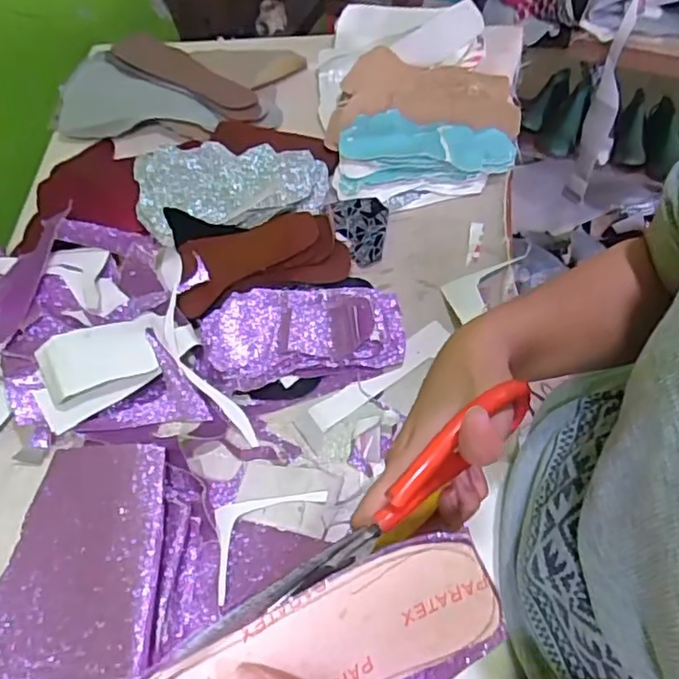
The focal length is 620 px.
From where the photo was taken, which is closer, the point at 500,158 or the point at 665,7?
the point at 500,158

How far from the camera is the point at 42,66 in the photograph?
1163 millimetres

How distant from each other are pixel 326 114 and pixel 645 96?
0.925 metres

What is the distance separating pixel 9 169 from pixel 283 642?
1.350m

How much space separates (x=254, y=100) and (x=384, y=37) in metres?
0.185

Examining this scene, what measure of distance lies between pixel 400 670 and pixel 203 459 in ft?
1.311

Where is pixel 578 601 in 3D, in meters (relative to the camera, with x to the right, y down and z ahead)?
(0.148, 0.163, 0.365)

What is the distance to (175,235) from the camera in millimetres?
689

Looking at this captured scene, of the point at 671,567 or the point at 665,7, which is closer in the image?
the point at 671,567

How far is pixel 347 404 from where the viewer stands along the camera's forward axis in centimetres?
61.0

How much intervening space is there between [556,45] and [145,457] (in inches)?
37.46

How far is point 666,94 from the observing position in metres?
1.342

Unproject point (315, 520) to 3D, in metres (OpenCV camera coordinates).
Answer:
(-0.021, 0.162, 0.542)

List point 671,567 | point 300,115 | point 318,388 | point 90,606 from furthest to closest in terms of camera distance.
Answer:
1. point 300,115
2. point 318,388
3. point 90,606
4. point 671,567

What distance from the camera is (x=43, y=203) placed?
80.2 centimetres

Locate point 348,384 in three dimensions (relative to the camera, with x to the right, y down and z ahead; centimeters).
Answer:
(1.0, 4.7, 61.9)

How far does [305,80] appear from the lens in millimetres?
860

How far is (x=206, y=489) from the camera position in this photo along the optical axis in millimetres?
568

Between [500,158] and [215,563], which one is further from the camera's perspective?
[500,158]

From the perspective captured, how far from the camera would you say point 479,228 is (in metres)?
0.694

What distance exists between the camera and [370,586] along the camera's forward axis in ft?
0.790

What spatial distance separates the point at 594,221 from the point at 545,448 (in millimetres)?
1299

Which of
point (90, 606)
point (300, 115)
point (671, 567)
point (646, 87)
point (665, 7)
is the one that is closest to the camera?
point (671, 567)
